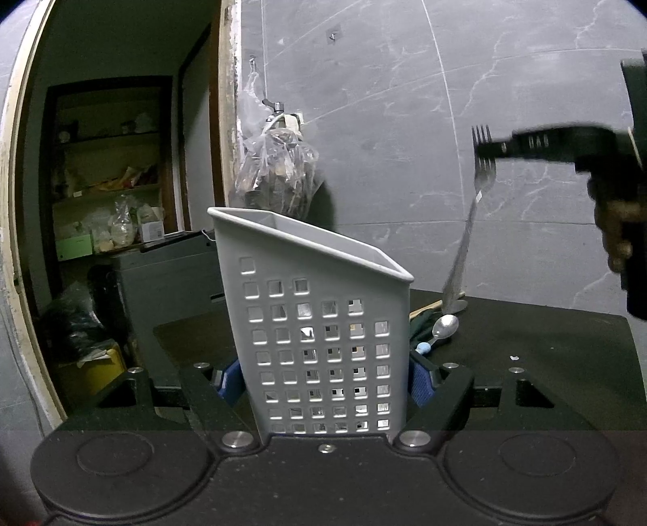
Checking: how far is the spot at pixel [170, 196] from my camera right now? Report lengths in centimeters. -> ~174.7 cm.
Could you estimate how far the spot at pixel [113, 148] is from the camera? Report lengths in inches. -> ~58.5 in.
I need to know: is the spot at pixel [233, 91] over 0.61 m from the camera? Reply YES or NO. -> YES.
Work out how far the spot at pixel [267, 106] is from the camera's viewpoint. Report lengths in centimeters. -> ~74.1 cm.
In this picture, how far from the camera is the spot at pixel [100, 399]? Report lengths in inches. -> ~2.8 in.
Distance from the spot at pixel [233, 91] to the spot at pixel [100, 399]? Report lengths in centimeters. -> ~101.7 cm.
